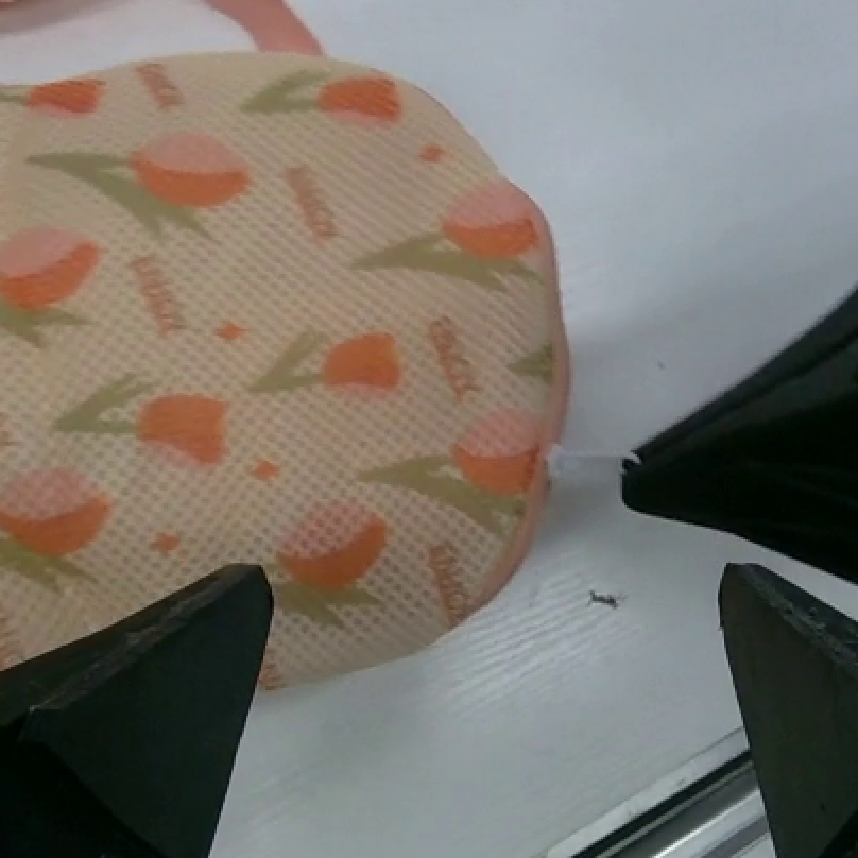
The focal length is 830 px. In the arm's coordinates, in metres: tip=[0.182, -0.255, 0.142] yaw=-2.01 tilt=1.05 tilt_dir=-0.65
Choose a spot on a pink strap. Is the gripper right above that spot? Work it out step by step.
Pink strap: at (234, 3)
Going straight down, the gripper lands at: (411, 583)
Offset right in the picture ~ -0.049 m
Offset up in the picture ~ 0.191 m
Picture right, in the arm's axes = (cos(yaw), sin(yaw)) = (cos(-2.01), sin(-2.01)) = (-0.425, -0.905)
Picture up, in the arm's axes = (-sin(yaw), cos(yaw)) = (0.905, -0.425)
Move = offset right * picture right + offset up * picture up = -0.049 * (-0.425, -0.905) + 0.191 * (0.905, -0.425) = (0.194, -0.037) m
Target = tip + move = (0.182, -0.255) + (0.194, -0.037) = (0.376, -0.292) m
Length of the move = sqrt(0.194**2 + (-0.037)**2) = 0.197 m
Lined up (within 0.02 m)? 0.197 >= 0.02, so no
